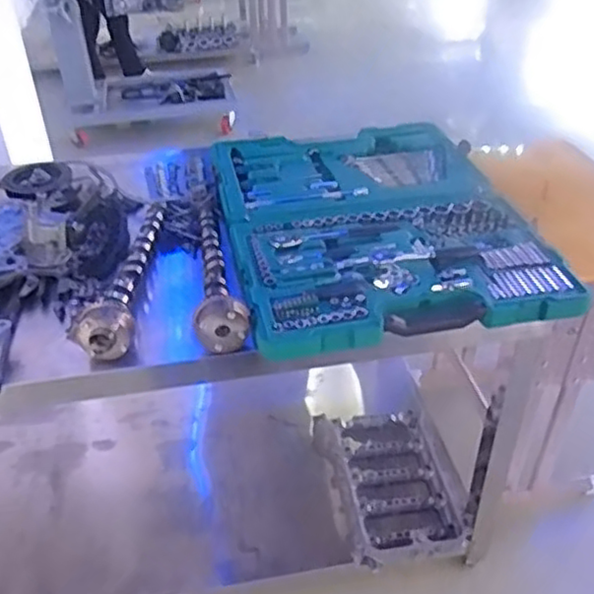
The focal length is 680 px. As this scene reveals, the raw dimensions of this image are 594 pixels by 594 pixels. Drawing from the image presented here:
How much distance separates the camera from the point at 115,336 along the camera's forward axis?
1004 millimetres

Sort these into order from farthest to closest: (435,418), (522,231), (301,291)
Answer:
1. (435,418)
2. (522,231)
3. (301,291)

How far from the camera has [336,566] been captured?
4.597 ft

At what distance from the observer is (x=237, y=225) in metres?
1.287

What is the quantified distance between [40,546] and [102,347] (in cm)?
76.3

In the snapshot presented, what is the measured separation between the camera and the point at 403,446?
5.508ft

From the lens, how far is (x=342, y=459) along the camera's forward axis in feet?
5.426

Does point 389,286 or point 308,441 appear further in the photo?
point 308,441

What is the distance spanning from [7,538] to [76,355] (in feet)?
2.350

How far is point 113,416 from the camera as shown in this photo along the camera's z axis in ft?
5.946

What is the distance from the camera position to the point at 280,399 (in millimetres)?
1817

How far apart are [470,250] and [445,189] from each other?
26.2 centimetres

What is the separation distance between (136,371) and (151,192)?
512 millimetres

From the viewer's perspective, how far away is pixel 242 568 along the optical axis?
1.440m

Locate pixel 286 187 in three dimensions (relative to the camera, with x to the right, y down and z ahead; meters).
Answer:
(-0.022, -0.226, 1.400)

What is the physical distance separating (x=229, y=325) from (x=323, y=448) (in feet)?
2.507

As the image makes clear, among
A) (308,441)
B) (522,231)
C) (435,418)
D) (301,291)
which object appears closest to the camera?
(301,291)

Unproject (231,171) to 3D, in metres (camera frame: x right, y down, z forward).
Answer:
(-0.139, -0.264, 1.431)

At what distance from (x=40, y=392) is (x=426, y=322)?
62.0 centimetres

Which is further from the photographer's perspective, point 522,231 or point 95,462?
point 95,462

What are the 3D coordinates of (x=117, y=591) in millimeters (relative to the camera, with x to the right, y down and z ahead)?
(-386, 634, 1462)

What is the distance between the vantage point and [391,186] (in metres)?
1.424

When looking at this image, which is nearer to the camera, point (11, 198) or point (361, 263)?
point (361, 263)
